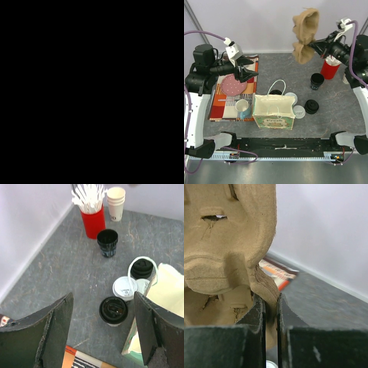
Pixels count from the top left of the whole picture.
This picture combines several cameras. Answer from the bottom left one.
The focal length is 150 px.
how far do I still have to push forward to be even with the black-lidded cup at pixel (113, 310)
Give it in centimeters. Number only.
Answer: 12.8
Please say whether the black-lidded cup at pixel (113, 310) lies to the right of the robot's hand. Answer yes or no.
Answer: Yes
